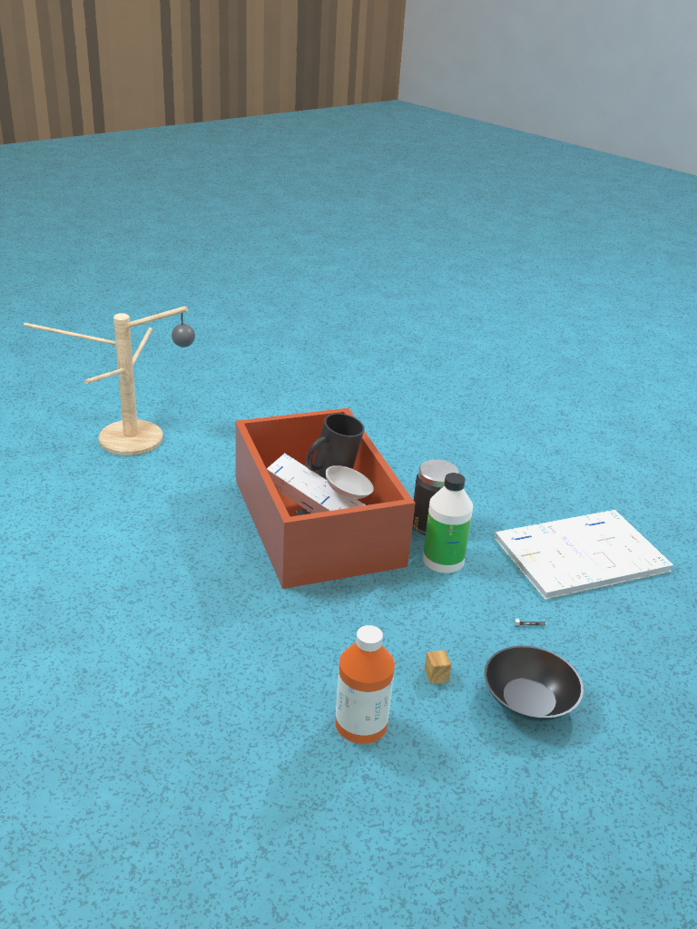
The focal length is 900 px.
Of the mug seen at (336, 444) and the bowl seen at (533, 682), which is a longer way from the camera? mug
Could you estimate how far the surface at (681, 613) is from the camera (m)? Number only. 1.3
Range to the bottle seen at (364, 688) (m)? Number only. 1.0
